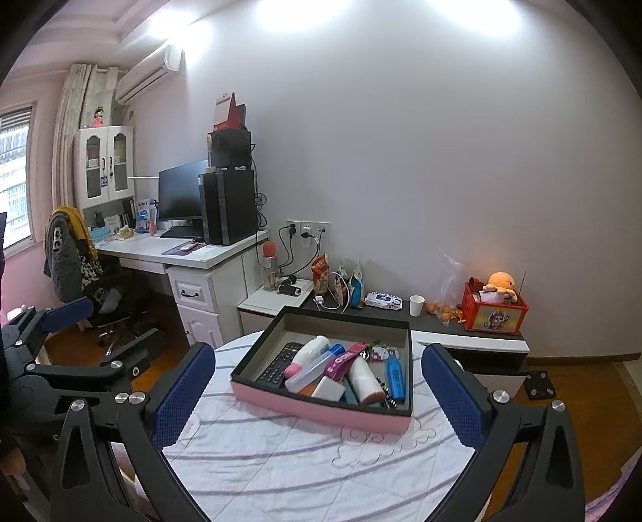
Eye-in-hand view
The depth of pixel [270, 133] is 1201 millimeters.
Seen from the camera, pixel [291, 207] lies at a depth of 1330 millimeters.
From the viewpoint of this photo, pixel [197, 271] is 994 millimeters away.
